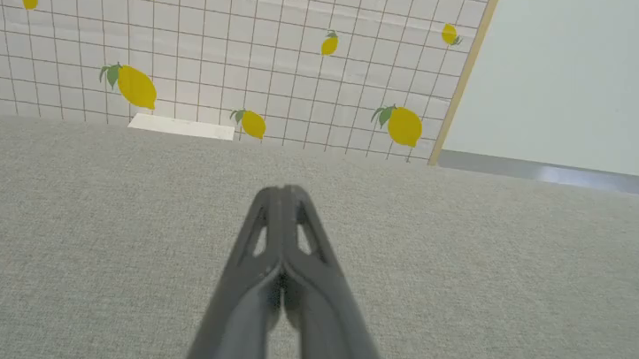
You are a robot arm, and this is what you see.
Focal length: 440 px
Comparing how far pixel (x=15, y=265) and pixel (x=635, y=6) are from the camera, the farther is pixel (x=635, y=6).
Measured from the camera, pixel (x=637, y=10) is 109.8 cm away.
The range from the camera to pixel (x=577, y=220) is 42.5 cm.
The real-world distance between pixel (x=637, y=10) and pixel (x=519, y=124) is approximately 36.2 cm.
The real-world distance between pixel (x=635, y=6) and pixel (x=577, y=220) is approximately 95.1 cm.
In this image, the depth of pixel (x=176, y=104) is roughly 92.2 cm.
